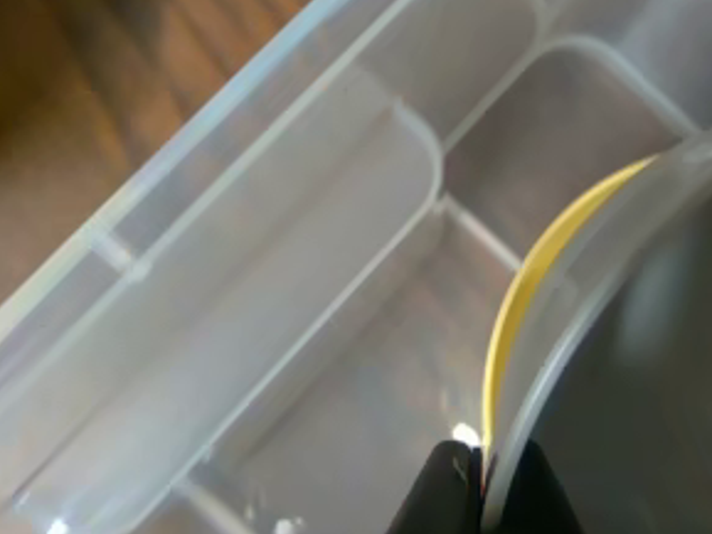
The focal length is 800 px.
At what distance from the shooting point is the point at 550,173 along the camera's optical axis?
0.754ft

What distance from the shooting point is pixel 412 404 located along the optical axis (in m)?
0.228

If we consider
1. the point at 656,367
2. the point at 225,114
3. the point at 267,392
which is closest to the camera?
the point at 225,114

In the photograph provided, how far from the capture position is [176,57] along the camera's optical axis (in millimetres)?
234

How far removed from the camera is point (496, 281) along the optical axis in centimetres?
22.9

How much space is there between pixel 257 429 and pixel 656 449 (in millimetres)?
127

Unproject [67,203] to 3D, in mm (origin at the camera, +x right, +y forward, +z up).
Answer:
(-78, 233, 18)

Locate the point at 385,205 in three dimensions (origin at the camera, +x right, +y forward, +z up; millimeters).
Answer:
(5, 134, 10)

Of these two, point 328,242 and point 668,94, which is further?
point 668,94

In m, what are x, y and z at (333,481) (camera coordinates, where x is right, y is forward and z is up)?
(-0.005, 0.228, -0.059)

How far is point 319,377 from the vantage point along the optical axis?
22.9 centimetres

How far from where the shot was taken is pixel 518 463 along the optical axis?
3.18 inches

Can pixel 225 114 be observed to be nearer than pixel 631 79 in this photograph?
Yes

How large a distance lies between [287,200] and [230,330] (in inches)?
0.99

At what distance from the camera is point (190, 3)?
0.771ft

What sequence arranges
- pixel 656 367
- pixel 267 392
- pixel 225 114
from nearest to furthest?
pixel 225 114
pixel 656 367
pixel 267 392

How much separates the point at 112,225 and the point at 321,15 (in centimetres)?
3.5

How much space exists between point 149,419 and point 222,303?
2.1 cm

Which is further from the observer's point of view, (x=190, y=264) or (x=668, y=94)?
(x=668, y=94)

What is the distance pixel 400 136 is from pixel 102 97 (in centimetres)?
12.9

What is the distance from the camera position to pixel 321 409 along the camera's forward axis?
9.00 inches

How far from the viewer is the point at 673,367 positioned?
0.409 ft

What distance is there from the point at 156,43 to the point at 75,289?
15.5 cm
